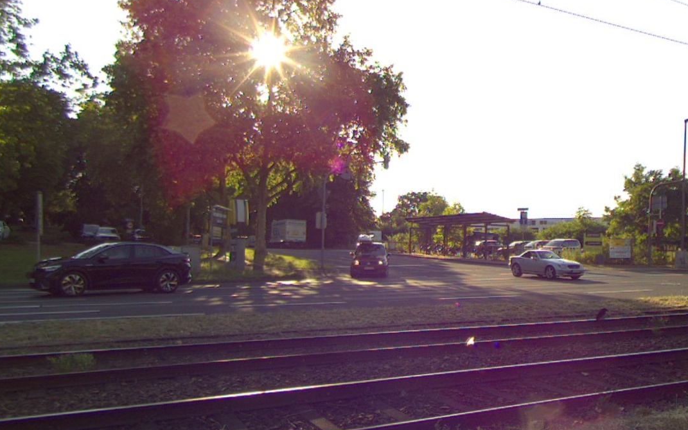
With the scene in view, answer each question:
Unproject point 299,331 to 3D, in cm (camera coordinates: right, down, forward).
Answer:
(-71, 183, 1041)

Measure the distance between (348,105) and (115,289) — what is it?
69.9ft

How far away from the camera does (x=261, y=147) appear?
4397 cm

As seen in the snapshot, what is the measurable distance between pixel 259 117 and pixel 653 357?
33.2 m

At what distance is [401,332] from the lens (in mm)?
10451

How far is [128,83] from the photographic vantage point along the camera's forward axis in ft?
127

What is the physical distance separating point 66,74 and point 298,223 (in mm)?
48932

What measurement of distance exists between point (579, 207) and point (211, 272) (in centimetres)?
4997

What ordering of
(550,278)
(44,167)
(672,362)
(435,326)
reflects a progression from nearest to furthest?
(672,362), (435,326), (550,278), (44,167)

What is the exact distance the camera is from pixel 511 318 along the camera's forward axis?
12.2 m

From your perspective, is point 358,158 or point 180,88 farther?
point 358,158

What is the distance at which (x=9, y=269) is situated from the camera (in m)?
26.3

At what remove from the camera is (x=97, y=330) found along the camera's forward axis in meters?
9.70

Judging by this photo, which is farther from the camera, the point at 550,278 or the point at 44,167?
the point at 44,167

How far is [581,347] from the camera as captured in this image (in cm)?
874

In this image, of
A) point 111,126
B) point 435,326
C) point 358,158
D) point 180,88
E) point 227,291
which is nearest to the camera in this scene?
point 435,326

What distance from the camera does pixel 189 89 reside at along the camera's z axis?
31.1 metres

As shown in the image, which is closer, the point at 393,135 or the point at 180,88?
the point at 180,88

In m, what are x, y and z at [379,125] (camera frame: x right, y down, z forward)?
(2.42, -5.76, 42.66)

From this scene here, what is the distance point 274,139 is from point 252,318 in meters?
32.8

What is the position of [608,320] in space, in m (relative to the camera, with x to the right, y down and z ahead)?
(5.36, 2.06, 12.30)

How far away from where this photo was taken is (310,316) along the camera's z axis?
1137 cm

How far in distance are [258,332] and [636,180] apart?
136 feet
